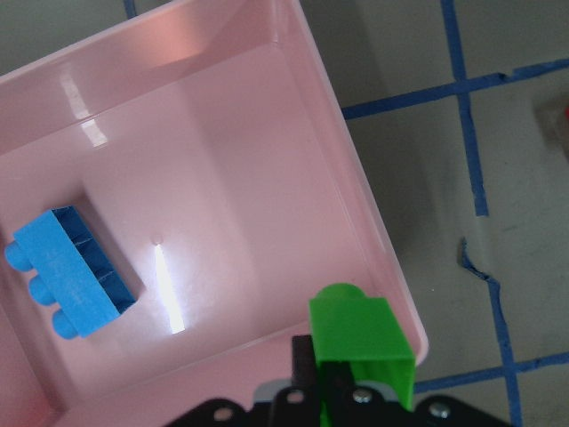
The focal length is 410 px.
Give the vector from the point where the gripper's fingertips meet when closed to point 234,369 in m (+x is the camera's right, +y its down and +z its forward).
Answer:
(-0.052, 0.064, 0.161)

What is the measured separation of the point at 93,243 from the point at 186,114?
0.129m

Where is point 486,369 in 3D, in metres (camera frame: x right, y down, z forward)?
(0.170, 0.133, 0.351)

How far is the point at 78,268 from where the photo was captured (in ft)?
1.011

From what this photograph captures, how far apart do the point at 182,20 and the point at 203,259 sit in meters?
0.181

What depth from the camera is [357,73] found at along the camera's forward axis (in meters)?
0.325

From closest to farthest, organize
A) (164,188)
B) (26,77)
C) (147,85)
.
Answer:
(26,77)
(147,85)
(164,188)

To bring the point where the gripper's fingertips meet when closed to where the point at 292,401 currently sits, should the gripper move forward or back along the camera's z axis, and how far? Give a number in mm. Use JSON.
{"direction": "back", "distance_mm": 50}

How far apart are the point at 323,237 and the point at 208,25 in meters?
0.176

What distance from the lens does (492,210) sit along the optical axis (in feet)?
1.101

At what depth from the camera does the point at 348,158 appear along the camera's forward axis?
23.9 cm

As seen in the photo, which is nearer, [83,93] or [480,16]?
[83,93]

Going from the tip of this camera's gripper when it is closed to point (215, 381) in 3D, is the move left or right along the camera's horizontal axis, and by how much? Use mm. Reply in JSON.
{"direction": "left", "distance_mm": 66}

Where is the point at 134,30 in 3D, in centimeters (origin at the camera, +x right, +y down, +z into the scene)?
(-8.4, -10.1, 22.8)

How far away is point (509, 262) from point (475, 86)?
14.6cm

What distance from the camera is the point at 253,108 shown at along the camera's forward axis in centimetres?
32.6

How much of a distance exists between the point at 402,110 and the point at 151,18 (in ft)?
0.645

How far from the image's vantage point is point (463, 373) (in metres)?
0.351

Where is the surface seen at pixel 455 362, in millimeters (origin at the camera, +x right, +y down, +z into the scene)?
(144, 126, 350)

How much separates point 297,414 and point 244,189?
9.53 inches

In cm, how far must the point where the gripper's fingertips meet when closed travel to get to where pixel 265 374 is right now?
15.0

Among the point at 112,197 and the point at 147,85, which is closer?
the point at 147,85

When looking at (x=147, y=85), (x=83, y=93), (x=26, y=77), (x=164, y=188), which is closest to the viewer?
(x=26, y=77)

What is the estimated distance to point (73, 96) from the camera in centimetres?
27.8

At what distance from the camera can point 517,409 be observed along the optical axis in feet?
1.163

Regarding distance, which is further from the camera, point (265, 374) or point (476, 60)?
point (476, 60)

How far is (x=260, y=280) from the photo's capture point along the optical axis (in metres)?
0.342
